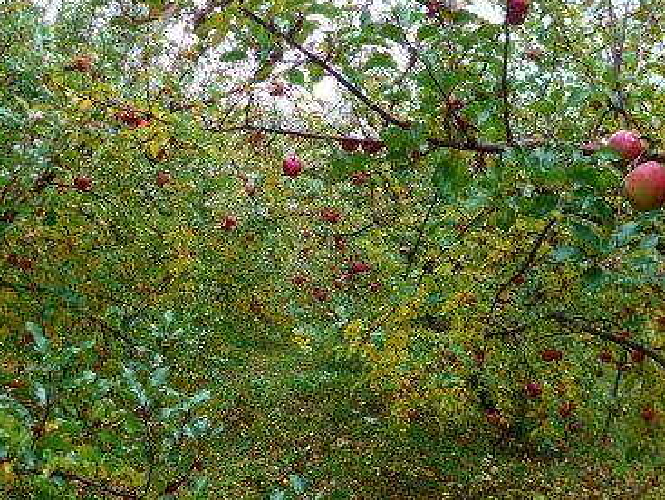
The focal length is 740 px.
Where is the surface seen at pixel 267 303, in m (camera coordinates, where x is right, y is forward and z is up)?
(-0.89, 10.00, -0.72)

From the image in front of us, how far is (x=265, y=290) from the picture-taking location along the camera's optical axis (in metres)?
9.96

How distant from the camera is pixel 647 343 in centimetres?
615

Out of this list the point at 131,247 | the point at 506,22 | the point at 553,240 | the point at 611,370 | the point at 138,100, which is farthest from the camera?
the point at 611,370

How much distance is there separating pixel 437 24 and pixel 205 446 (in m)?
1.50

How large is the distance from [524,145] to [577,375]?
531 centimetres

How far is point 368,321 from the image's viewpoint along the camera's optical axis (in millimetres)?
5684

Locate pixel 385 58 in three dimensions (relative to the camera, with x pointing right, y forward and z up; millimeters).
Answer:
(139, 2036, 517)

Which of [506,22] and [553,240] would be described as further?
[553,240]

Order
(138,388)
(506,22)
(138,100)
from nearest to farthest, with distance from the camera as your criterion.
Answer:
(506,22) → (138,388) → (138,100)

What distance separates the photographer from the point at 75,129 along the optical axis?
308cm

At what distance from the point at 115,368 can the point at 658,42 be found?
421 cm

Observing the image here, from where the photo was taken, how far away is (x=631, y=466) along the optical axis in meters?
9.08

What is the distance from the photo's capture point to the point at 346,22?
230 centimetres

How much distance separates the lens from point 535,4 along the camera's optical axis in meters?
5.84

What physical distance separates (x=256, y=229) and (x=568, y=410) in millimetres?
3585

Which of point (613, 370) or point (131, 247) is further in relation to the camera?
point (613, 370)

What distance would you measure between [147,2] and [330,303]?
5489 millimetres

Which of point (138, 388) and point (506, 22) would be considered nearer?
point (506, 22)

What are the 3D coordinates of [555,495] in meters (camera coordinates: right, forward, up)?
(2.41, 8.34, -2.68)

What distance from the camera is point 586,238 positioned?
1.91 m

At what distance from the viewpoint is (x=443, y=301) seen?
16.7ft

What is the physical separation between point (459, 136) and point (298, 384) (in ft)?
34.5
